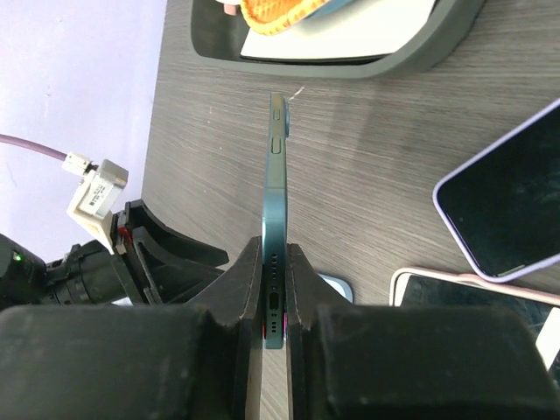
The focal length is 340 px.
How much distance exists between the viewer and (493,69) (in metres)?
0.22

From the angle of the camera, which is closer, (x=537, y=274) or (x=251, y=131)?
(x=537, y=274)

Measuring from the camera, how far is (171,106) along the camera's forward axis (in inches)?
24.19

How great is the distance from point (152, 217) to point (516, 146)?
319 millimetres

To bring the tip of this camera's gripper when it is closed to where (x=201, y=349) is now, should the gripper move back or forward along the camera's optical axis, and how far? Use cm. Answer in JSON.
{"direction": "back", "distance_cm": 10.6}

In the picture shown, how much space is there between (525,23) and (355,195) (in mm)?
162

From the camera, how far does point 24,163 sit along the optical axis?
63.7 centimetres

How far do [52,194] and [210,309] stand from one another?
75.7 centimetres

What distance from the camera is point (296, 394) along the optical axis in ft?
0.23

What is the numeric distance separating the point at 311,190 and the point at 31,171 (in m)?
0.59

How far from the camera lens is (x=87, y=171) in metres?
0.29

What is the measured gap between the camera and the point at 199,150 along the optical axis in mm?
529

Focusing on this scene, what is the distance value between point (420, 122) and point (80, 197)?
271 mm

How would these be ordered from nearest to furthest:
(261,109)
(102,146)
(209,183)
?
1. (261,109)
2. (209,183)
3. (102,146)

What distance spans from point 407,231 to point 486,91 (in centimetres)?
11.0

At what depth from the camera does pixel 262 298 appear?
0.11 metres

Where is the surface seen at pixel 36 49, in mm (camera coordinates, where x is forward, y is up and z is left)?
(587, 277, 424)

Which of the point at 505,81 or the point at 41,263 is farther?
the point at 41,263

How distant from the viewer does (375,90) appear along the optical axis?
0.942ft

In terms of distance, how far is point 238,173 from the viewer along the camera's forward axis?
445 millimetres

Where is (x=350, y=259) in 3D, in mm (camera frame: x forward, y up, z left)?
(305, -44, -62)

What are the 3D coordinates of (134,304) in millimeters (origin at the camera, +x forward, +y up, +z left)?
(303, -84, 131)

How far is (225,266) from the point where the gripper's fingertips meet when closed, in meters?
0.33

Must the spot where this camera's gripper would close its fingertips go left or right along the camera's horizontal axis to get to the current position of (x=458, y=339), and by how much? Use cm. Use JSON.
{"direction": "right", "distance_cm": 1.9}

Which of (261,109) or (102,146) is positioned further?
(102,146)

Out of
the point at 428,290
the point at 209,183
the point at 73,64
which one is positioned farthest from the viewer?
the point at 73,64

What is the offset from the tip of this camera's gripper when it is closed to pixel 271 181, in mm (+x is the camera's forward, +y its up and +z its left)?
(-31, 28, 1)
